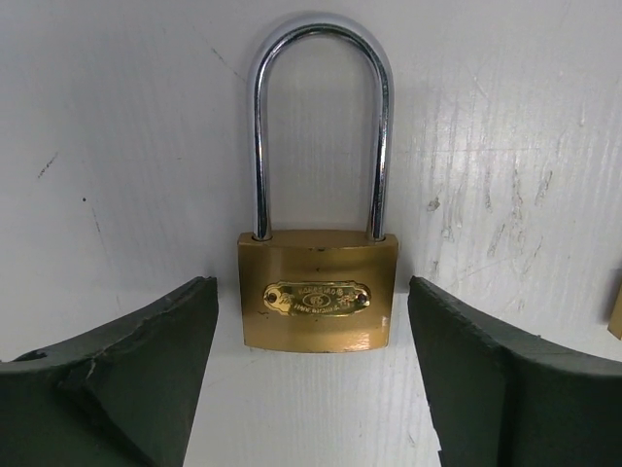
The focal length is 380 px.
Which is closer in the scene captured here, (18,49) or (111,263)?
(18,49)

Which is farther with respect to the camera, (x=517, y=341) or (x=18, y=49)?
(x=18, y=49)

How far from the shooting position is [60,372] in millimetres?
60

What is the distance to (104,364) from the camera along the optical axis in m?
0.072

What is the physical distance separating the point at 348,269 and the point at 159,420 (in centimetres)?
7.3

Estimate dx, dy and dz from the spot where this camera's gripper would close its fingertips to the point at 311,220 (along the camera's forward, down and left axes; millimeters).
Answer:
(-9, -24, 0)

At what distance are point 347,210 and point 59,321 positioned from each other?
0.422ft

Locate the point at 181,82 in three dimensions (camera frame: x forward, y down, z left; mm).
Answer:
(122, -50, 42)

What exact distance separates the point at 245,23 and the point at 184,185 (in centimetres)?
5.7

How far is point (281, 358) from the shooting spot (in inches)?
6.52

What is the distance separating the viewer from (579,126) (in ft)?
0.417

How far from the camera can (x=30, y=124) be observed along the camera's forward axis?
0.417ft

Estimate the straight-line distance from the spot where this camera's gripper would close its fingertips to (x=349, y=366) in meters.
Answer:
0.046

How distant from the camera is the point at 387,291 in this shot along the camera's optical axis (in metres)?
0.139

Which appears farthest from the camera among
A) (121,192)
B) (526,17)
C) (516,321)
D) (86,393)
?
(516,321)

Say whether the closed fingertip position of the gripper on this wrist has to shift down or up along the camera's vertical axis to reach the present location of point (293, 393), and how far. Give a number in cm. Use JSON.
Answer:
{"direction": "down", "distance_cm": 5.3}

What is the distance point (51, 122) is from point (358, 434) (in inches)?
7.22

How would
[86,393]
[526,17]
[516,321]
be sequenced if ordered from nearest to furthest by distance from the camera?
[86,393]
[526,17]
[516,321]

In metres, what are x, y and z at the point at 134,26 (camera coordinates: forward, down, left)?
(0.116, -0.065, 0.054)

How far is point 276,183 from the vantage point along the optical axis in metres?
0.135

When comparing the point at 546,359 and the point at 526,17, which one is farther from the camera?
the point at 526,17

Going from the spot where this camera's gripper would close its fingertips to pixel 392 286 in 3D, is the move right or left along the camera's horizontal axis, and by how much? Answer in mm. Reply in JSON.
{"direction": "right", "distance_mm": 29}

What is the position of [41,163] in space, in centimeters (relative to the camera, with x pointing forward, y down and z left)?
(13.2, -2.6, 9.5)

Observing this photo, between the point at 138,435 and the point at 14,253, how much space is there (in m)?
0.104

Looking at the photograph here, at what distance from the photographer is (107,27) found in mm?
116

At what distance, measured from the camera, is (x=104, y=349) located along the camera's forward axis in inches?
3.00

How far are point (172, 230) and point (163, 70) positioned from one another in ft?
0.181
